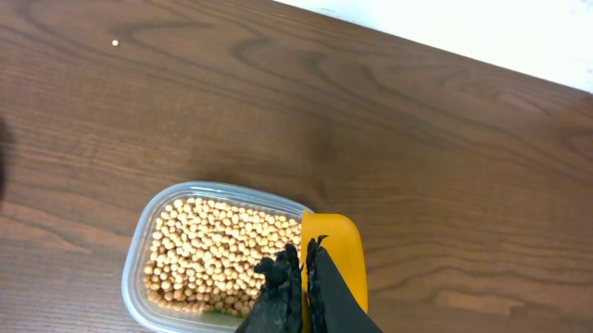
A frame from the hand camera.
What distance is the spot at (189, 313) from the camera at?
24.4 cm

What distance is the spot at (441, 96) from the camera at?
42.3 cm

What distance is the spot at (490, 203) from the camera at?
39.4 cm

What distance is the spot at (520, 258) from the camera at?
38.1 cm

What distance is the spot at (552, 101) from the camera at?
46.8 cm

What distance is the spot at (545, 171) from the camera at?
42.8 cm

